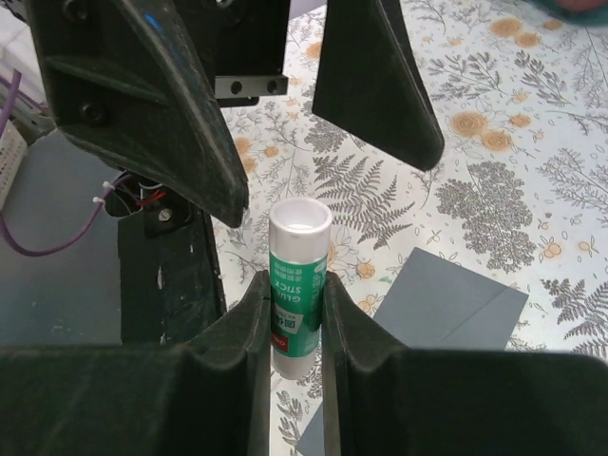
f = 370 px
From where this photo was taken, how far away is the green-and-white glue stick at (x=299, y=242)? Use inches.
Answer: Its depth is about 4.3 inches.
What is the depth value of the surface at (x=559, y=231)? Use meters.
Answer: Around 0.350 meters.
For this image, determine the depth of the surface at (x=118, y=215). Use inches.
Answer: It's 20.9 inches away.
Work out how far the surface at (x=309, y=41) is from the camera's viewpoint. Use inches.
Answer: The surface at (x=309, y=41) sits about 24.1 inches away.
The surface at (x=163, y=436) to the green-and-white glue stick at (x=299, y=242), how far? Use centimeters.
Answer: Around 8.1 centimeters, point to point.
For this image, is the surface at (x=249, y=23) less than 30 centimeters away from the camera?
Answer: Yes.
